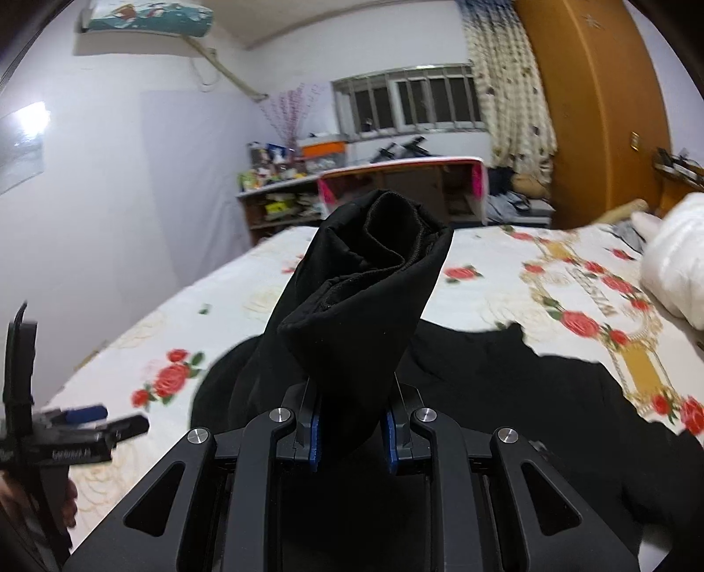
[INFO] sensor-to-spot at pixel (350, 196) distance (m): 1.56
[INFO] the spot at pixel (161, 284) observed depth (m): 1.22
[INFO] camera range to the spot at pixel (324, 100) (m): 1.65
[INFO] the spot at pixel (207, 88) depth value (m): 1.27
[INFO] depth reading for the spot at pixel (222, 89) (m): 1.40
